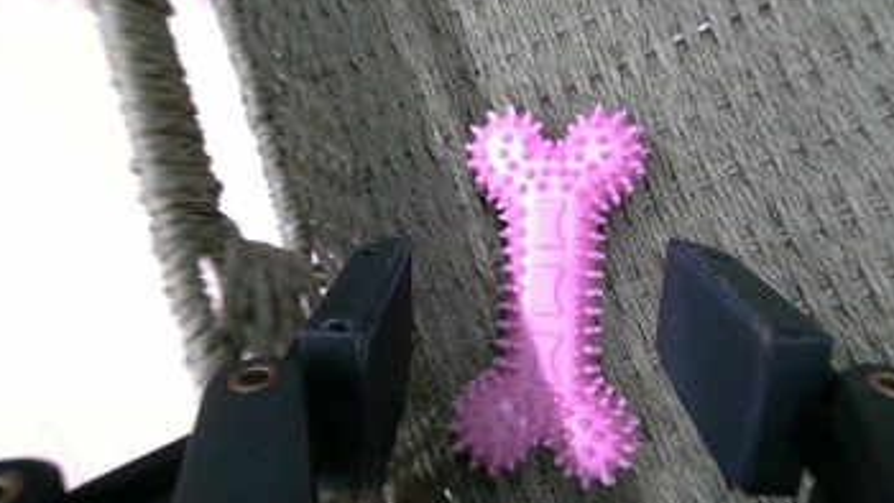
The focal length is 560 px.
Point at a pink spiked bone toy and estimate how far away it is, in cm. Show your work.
Pixel: (540, 399)
Edges: (542, 442), (561, 142)
Apparent size = sqrt((561 - 542)**2 + (442 - 142)**2) = 301 px
Physical size ~ 9.3 cm
Depth = focal length * physical size / apparent size = 560 * 9.3 / 301 = 17.3 cm
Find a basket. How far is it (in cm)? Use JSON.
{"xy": [808, 54], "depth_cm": 19.0}
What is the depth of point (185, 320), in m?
0.094
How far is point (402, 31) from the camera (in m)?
0.218
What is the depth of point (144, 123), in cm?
10.0
